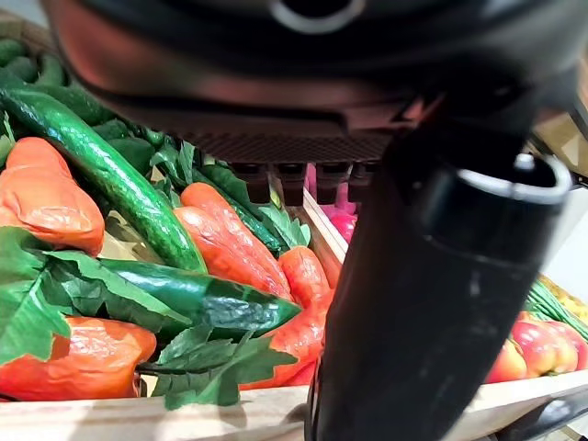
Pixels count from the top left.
what is the distance from camera to point (x=114, y=121) minus the distance to point (x=418, y=426)
Looks like 0.240 m.

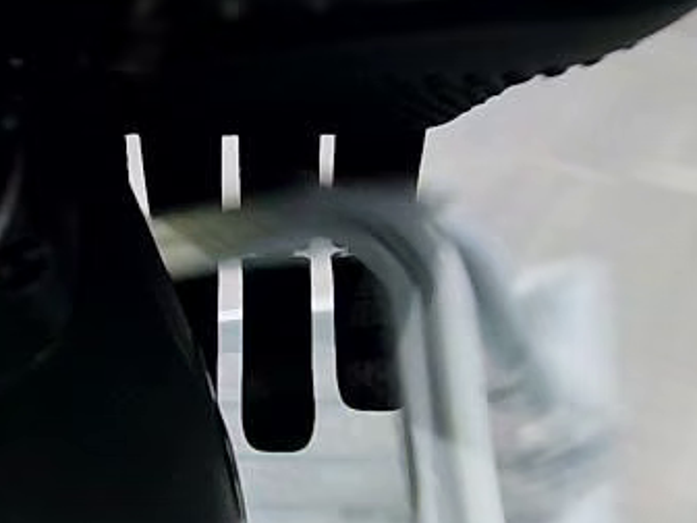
what is the distance from camera to point (x=449, y=492) minus the distance to point (x=158, y=470)
Looks like 0.091 m.

